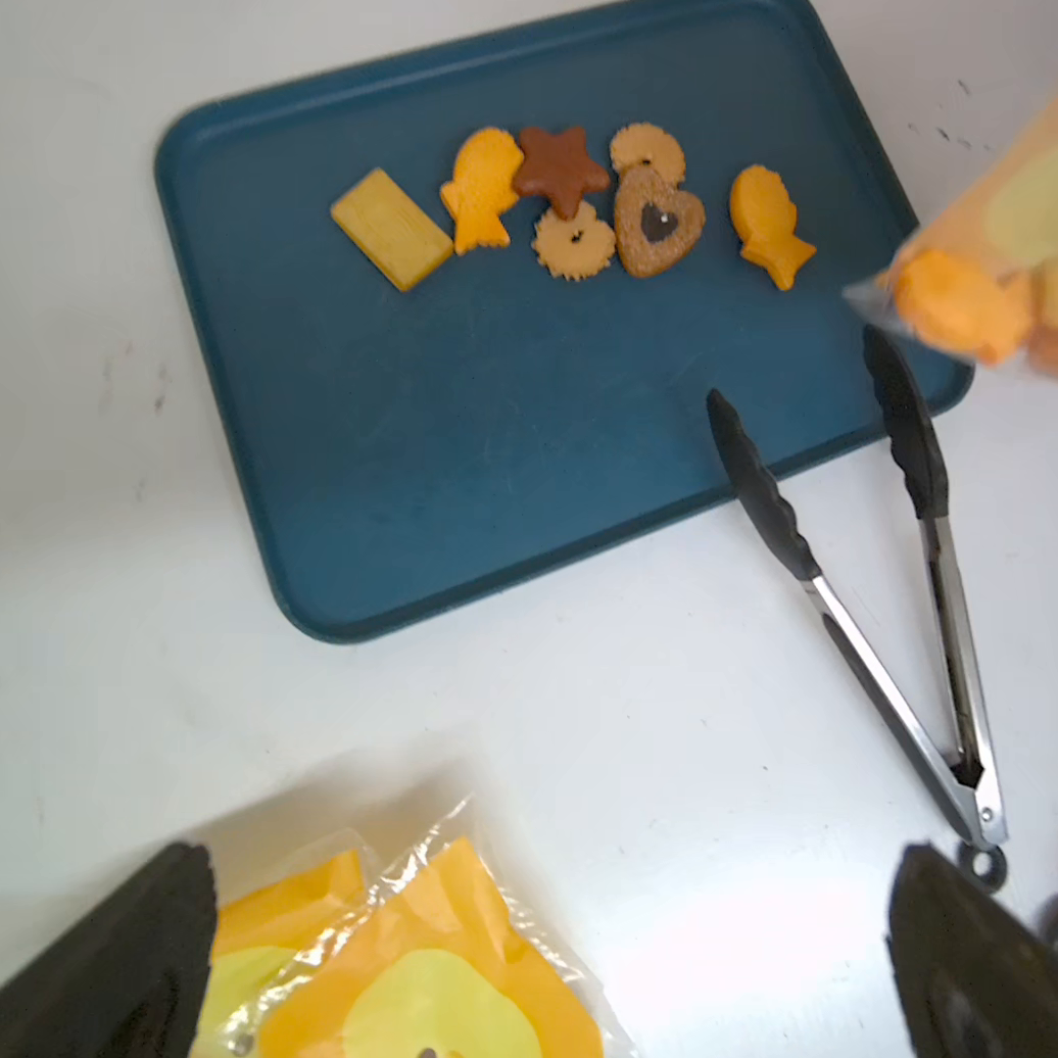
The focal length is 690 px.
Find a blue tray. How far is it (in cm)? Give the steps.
Pixel: (470, 432)
Endpoints: (215, 391), (904, 195)
Span in pixels = sqrt((904 - 215)^2 + (391 - 195)^2) = 716 px
True span ≈ 38.1 cm
Distance from the camera = focal length * true span / span in pixels = 690 * 38.1 / 716 = 36.7 cm
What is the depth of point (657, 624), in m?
0.330
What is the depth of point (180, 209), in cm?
34.4
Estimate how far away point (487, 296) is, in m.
0.349
